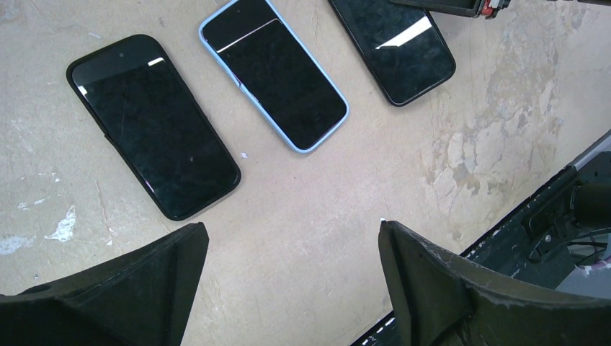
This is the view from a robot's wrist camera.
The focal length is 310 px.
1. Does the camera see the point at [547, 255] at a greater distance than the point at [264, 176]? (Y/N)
Y.
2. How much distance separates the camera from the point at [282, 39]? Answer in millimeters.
292 millimeters.
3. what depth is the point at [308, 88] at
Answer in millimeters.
301 millimeters.
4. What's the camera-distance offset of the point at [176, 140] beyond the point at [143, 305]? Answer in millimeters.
173 millimeters.
